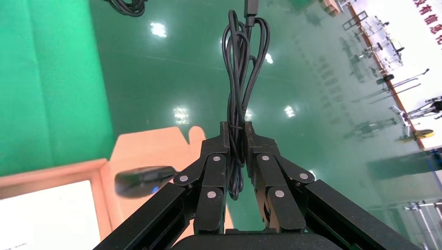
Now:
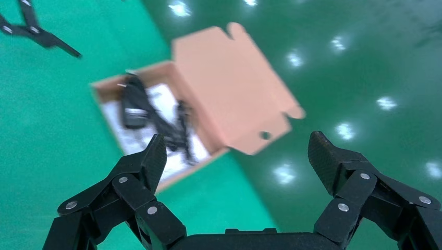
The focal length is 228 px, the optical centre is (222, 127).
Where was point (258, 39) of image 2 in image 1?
hidden
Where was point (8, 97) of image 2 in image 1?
out of view
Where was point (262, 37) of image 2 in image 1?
hidden
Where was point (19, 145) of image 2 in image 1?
out of view
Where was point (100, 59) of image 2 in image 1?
[12, 132]
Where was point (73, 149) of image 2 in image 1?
out of view
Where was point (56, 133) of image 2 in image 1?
out of view
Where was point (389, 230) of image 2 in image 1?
on the gripper
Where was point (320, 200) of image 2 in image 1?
out of view
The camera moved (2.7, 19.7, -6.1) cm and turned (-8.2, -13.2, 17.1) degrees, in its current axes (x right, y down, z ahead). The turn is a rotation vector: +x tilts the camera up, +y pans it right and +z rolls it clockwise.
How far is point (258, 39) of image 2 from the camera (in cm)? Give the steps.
Same point in image 1: hidden, so can't triangulate
Depth by eye ≈ 67.8 cm
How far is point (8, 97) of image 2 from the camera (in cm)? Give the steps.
Same point in image 1: out of view, so can't triangulate
Depth by eye ≈ 42.6 cm
